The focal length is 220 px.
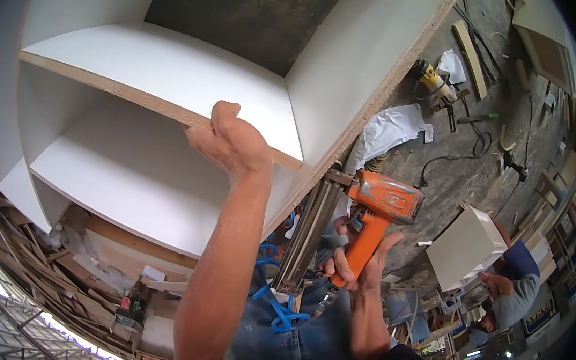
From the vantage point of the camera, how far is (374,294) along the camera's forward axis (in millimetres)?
324

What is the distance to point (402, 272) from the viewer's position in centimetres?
155.7

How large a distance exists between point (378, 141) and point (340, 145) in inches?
22.22

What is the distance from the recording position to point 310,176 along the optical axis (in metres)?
0.252

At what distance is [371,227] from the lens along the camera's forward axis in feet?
0.981

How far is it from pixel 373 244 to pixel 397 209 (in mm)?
67

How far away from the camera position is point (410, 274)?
1.572 meters

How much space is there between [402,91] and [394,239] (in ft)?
2.011

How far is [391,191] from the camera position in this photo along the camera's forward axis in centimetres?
27.4

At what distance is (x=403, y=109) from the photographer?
28.39 inches

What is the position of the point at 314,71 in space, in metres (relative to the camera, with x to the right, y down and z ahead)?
(0.071, -0.275, 0.496)

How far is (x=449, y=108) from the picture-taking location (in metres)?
0.601

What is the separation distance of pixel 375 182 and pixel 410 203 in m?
0.067

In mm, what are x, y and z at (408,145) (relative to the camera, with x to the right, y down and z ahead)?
(528, -148, 829)

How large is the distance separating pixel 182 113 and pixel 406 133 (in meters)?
0.756

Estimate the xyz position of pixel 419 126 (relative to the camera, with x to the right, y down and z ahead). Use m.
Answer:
(0.556, -0.224, 0.769)

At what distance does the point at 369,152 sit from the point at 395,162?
0.852ft

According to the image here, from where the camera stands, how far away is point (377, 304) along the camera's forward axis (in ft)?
1.071
